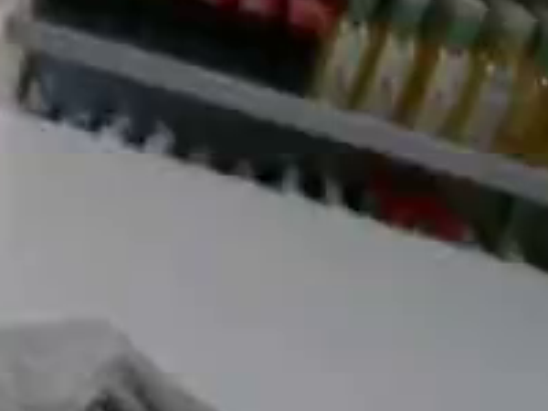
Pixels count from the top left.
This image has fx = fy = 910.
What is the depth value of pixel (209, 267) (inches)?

18.8in

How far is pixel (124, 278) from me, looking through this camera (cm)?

43.0cm

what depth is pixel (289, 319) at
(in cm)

44.9cm

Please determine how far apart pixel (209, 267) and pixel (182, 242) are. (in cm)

2.9cm

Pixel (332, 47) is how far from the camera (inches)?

54.1in

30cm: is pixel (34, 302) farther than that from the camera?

yes

